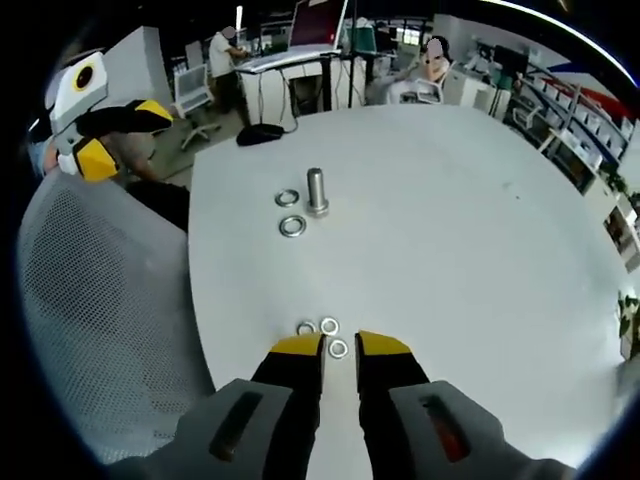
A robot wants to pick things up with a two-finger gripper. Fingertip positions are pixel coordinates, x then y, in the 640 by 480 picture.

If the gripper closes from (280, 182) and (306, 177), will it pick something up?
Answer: No

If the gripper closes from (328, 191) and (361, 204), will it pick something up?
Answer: No

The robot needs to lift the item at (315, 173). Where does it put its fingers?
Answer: [[300, 204], [331, 180]]

